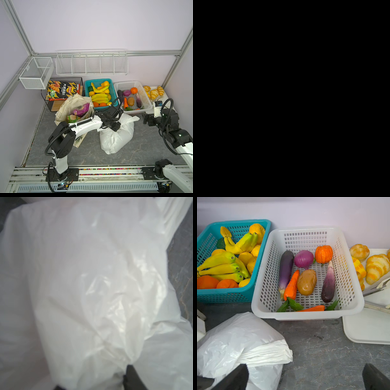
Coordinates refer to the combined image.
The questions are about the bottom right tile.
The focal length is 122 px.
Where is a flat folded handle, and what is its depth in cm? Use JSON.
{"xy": [268, 353], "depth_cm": 22.8}
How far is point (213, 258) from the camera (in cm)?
41.0
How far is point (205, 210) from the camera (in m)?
0.493
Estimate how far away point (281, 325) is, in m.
0.369
